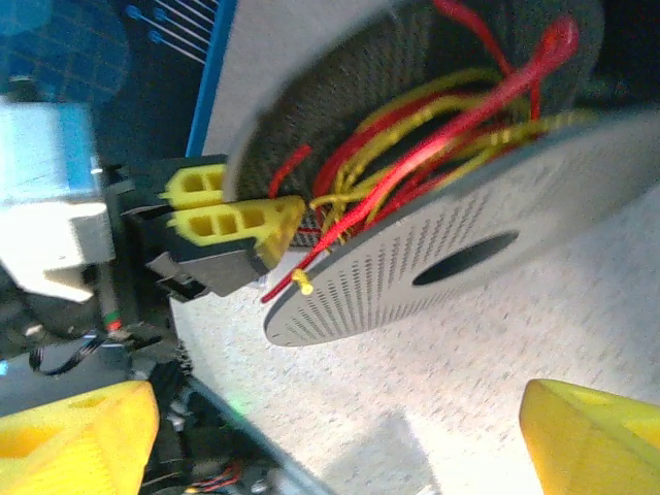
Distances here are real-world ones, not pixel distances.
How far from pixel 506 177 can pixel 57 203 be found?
0.417 feet

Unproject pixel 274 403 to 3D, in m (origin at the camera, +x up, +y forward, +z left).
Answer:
(-0.189, 0.500, 0.070)

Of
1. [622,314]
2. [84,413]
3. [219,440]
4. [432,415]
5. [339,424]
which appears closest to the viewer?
[84,413]

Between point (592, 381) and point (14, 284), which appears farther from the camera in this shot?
point (592, 381)

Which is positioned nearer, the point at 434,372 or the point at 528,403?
the point at 528,403

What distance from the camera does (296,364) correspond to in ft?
1.59

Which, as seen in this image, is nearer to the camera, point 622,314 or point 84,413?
point 84,413

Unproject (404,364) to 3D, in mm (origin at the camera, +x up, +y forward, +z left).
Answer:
(-109, 391, -71)

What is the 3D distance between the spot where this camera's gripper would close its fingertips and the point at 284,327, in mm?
81

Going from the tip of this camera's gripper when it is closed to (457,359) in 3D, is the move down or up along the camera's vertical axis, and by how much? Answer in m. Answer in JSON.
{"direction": "down", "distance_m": 0.061}

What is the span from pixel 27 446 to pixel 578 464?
0.329ft

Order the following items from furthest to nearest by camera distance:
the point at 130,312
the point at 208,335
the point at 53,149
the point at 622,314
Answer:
the point at 208,335 > the point at 622,314 > the point at 130,312 > the point at 53,149

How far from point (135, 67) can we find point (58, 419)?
72.0 centimetres

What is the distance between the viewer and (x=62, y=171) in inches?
4.53

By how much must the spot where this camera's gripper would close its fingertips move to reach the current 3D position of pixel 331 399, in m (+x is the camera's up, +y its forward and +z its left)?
(-0.128, 0.350, 0.001)

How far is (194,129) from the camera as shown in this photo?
73.3 cm

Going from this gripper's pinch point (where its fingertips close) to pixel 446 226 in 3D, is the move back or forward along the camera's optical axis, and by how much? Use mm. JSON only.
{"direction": "forward", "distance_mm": 34}

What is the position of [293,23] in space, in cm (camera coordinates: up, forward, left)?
(32.6, 57.2, 5.4)

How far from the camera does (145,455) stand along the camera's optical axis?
91 millimetres

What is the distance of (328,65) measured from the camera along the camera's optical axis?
0.14 metres

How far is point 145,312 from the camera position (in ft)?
0.55

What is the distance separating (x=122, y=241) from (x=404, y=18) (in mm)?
141

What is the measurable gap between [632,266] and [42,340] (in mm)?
366

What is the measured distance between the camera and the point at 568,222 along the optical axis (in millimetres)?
189

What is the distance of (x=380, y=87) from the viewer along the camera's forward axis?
153 mm

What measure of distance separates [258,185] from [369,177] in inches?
1.99

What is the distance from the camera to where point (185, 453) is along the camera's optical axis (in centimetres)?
45.9
